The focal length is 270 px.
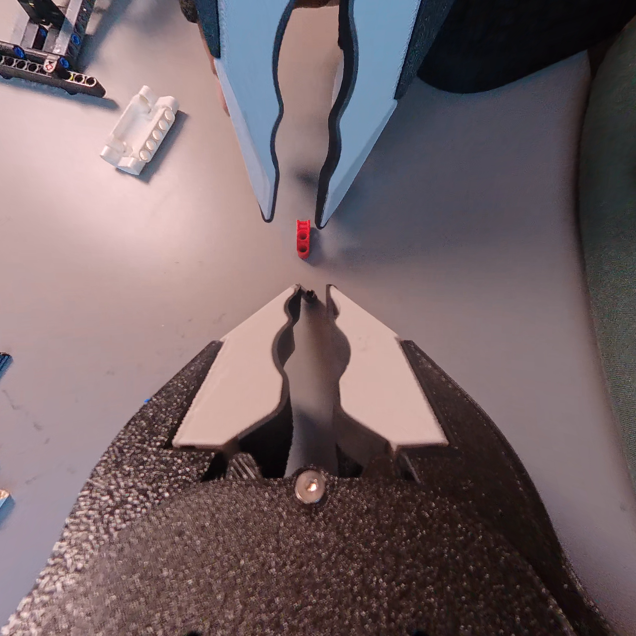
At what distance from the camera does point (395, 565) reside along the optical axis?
4.2cm

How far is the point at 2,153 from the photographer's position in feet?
0.575

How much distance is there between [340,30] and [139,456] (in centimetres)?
16.2

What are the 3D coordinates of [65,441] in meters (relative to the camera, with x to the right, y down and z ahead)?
(-0.137, 0.067, 0.145)

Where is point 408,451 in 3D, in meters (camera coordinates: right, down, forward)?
(0.021, 0.031, 0.063)

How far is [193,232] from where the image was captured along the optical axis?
0.547 ft

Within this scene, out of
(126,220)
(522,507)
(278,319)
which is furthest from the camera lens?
(126,220)

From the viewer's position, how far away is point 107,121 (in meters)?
0.180

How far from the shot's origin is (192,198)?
6.72 inches

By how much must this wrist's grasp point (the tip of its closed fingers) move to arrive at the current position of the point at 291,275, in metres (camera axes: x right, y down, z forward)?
(-0.016, -0.012, 0.010)

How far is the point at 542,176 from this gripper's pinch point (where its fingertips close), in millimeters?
167

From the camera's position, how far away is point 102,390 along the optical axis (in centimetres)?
15.0

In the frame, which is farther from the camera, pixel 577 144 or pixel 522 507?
pixel 577 144

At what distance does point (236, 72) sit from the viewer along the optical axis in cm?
10.0

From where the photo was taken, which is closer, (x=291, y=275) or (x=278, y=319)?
(x=278, y=319)

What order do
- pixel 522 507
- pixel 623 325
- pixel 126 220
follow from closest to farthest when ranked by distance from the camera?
pixel 522 507 → pixel 623 325 → pixel 126 220

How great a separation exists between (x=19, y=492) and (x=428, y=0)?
0.286 m

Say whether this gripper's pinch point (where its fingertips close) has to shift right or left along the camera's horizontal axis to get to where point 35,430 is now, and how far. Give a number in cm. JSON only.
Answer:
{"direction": "left", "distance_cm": 15.4}

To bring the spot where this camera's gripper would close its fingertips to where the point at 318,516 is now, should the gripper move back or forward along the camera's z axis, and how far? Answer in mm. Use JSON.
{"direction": "back", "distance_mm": 104}

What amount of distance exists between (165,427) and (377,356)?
64 mm

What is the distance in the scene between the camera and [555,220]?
16.8 centimetres

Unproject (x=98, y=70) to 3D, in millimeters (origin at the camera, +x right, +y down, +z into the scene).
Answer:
(-153, -174, 187)

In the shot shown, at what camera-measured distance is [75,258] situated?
163 millimetres

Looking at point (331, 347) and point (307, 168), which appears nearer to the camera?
point (331, 347)

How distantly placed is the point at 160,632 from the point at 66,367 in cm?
16.8

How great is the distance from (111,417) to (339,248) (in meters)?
0.162

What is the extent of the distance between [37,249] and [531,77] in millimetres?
346
